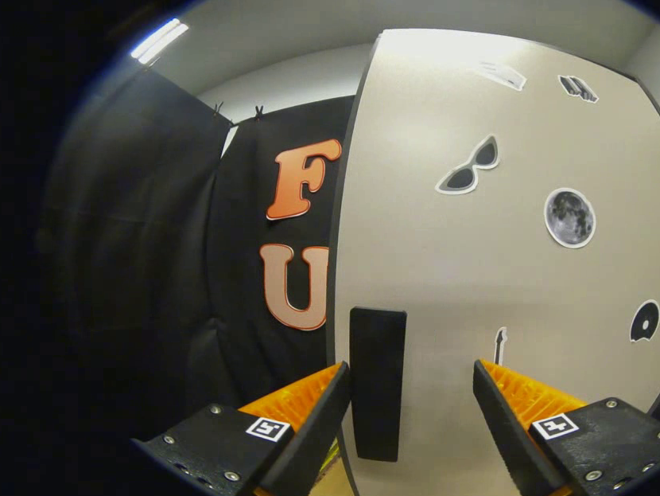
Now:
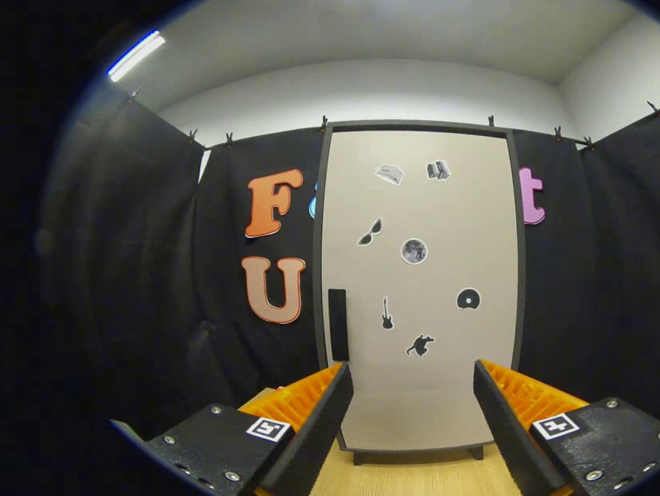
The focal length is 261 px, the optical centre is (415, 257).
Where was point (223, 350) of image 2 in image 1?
[231, 356]
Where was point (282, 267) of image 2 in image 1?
[308, 257]
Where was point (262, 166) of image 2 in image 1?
[293, 138]
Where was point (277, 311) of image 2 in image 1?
[299, 314]
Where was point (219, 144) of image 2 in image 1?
[248, 118]
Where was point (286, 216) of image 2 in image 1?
[318, 194]
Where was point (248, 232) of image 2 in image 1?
[270, 214]
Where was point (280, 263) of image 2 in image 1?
[306, 252]
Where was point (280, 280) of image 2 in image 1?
[304, 275]
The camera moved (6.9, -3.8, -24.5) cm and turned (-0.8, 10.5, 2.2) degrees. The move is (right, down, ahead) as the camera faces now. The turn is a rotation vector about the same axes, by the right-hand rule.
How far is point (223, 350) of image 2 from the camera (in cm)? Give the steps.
In image 1: (231, 356)
Lens distortion: too large to triangulate
Depth by eye ≈ 79.5 cm
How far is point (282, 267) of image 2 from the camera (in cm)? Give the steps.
In image 1: (308, 257)
Lens distortion: too large to triangulate
Depth by eye ≈ 87.4 cm
